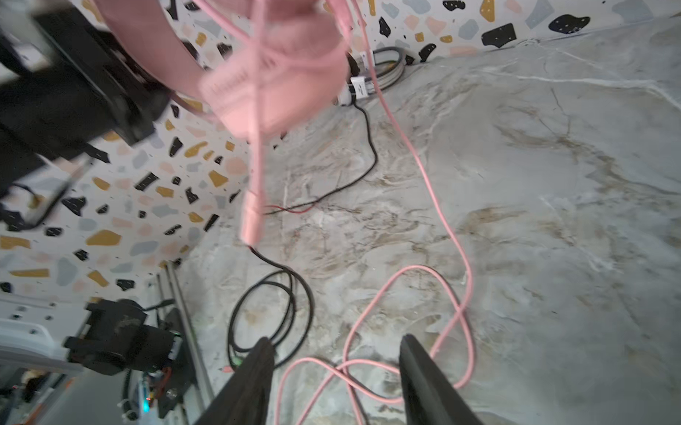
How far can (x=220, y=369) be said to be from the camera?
0.38 m

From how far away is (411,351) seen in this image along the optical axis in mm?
84

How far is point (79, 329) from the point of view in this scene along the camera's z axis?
0.35 metres

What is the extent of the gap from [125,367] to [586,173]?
2.164 ft

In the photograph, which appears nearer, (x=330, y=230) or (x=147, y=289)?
(x=330, y=230)

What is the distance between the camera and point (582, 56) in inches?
13.62

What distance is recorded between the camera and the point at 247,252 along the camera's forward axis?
51.5cm

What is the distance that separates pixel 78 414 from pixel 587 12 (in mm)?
1152

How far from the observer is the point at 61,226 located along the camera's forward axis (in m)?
0.55

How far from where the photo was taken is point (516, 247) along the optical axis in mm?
259

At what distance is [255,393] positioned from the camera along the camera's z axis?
7.6 cm

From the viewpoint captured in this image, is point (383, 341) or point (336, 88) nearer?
point (336, 88)

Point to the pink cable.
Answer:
(413, 267)

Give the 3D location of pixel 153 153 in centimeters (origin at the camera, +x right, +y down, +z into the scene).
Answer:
(-48.0, -14.2, 62.3)

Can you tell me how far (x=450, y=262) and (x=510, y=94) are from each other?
27.2 cm

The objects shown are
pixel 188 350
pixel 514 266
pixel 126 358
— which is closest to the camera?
pixel 514 266

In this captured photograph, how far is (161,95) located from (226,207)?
586 millimetres

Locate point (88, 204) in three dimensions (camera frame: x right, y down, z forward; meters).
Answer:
(-0.592, -0.019, 0.570)
